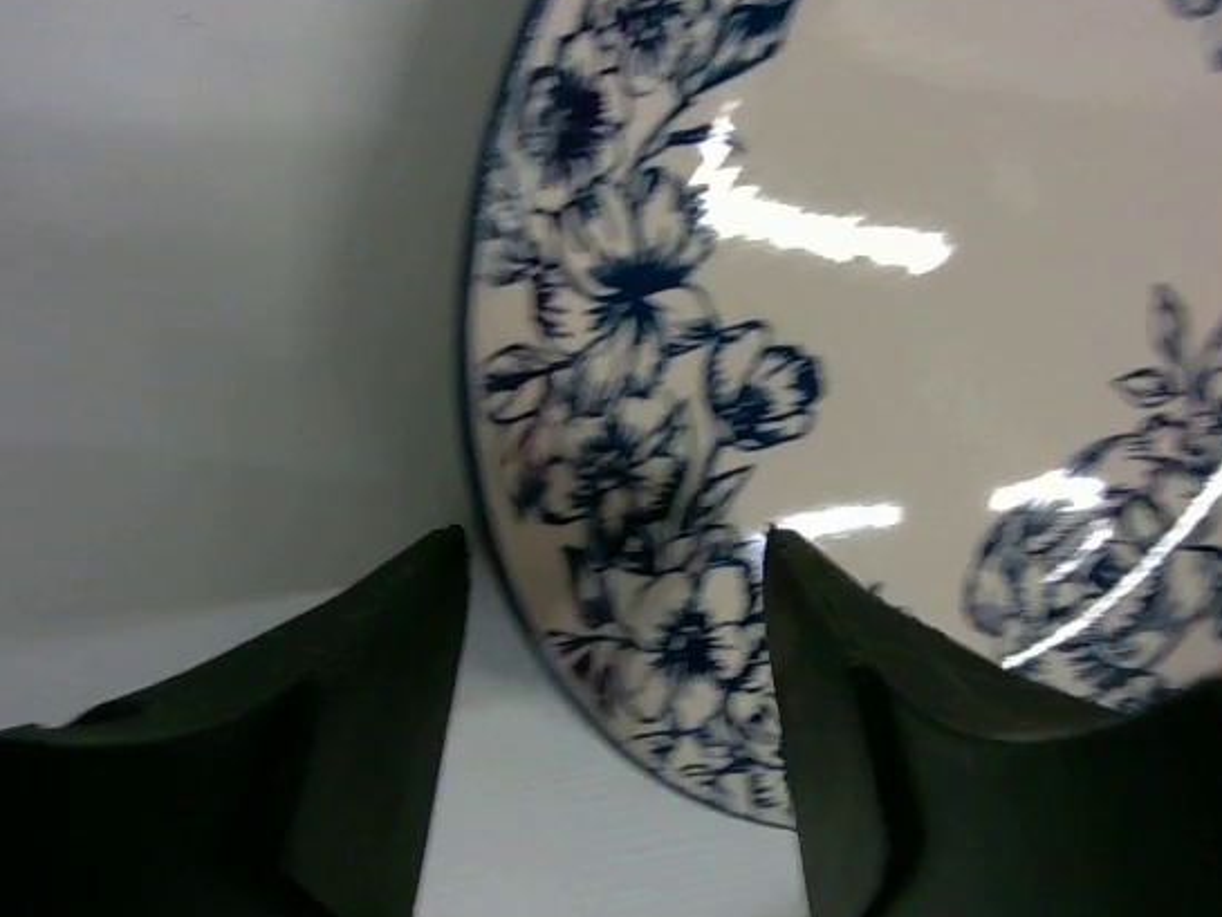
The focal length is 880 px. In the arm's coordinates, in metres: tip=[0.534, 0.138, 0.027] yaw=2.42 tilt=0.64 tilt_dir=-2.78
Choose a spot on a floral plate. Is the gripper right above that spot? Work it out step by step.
Floral plate: pixel (915, 227)
Where the gripper would land: (601, 530)
Error right in the picture: about 0.060 m
Error up in the picture: about 0.050 m
Picture right, in the arm's axes = (cos(yaw), sin(yaw)) = (cos(2.42), sin(2.42)) = (-0.751, 0.661)
Picture up, in the arm's axes = (-sin(yaw), cos(yaw)) = (-0.661, -0.751)
Move = error right * picture right + error up * picture up = 0.060 * (-0.751, 0.661) + 0.050 * (-0.661, -0.751) = (-0.078, 0.002) m
Goal = tip + move = (0.534, 0.138) + (-0.078, 0.002) = (0.456, 0.140) m
Distance to move = sqrt((-0.078)^2 + 0.002^2) = 0.078 m
Lined up (within 0.02 m)? 0.078 >= 0.02, so no
